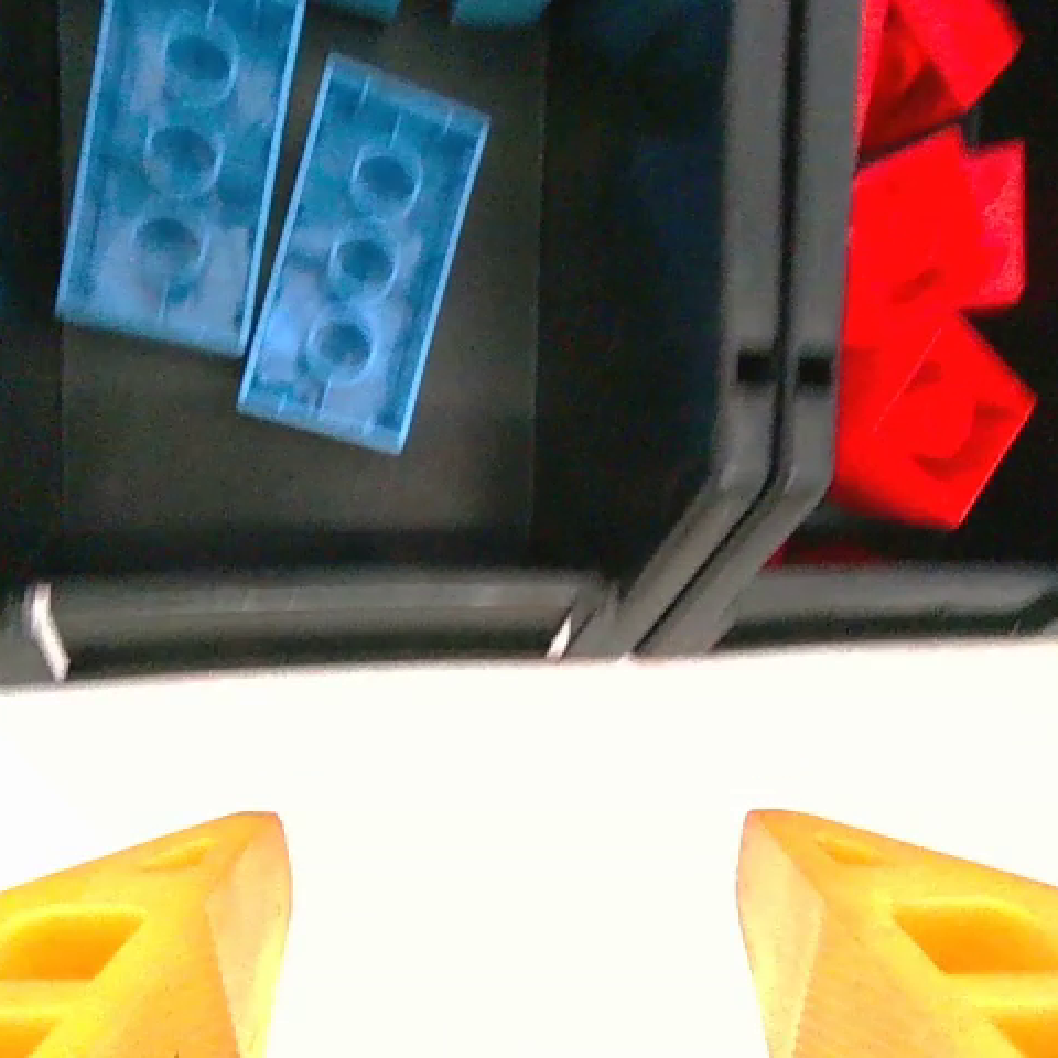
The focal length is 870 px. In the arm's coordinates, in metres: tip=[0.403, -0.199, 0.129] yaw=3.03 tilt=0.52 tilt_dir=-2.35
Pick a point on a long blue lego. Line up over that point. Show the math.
Long blue lego: pixel (162, 263)
Spot straight below the gripper: (349, 667)
Error right in the image ≈ -0.035 m
Error up in the image ≈ 0.079 m
Image right, in the arm's axes = (cos(yaw), sin(yaw)) = (cos(3.03), sin(3.03)) = (-0.994, 0.111)
Image up, in the arm's axes = (-sin(yaw), cos(yaw)) = (-0.111, -0.994)
Move = error right × image right + error up × image up = -0.035 × (-0.994, 0.111) + 0.079 × (-0.111, -0.994) = (0.026, -0.082) m
Goal = tip + move = (0.403, -0.199) + (0.026, -0.082) = (0.429, -0.281) m
Distance to move = √(0.026² + (-0.082)²) = 0.086 m
Lined up before the move (within 0.02 m)? 0.086 ≥ 0.02, so no
